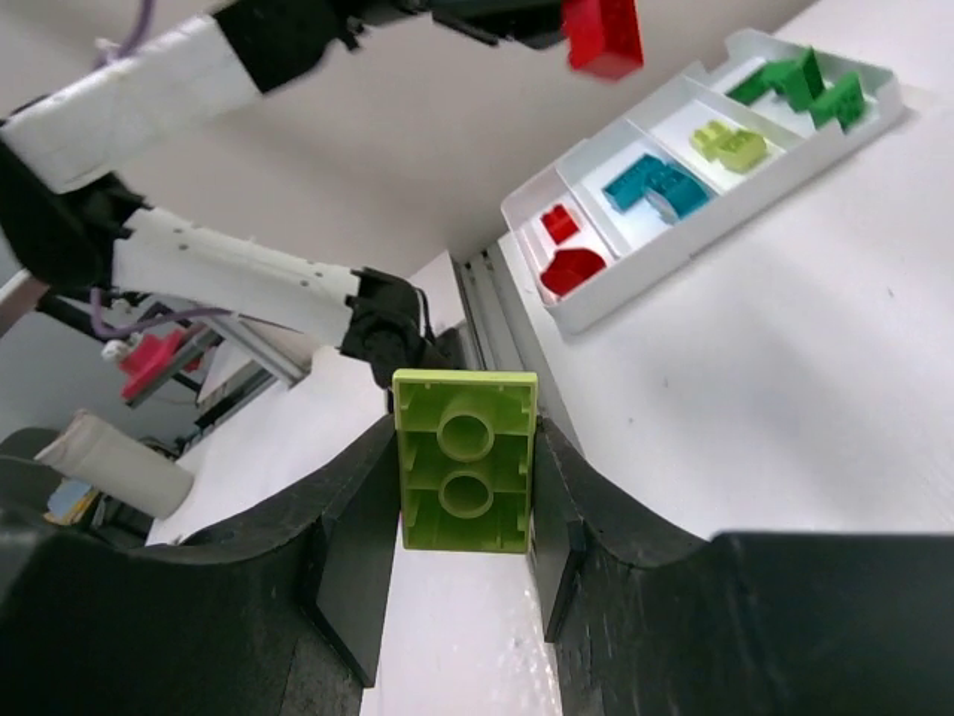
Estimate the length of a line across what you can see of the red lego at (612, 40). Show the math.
True size: about 3.4 cm
Endpoints: (568, 40), (640, 40)
Apparent size = 640 - 568 = 72 px
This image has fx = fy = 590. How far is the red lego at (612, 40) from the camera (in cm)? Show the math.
Depth = focal length * true size / apparent size = 590 * 3.4 / 72 = 27.9 cm
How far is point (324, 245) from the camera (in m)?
0.81
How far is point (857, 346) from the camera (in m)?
0.38
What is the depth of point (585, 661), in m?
0.07
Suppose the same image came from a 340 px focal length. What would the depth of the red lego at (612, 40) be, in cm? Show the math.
Depth = focal length * true size / apparent size = 340 * 3.4 / 72 = 16.1 cm
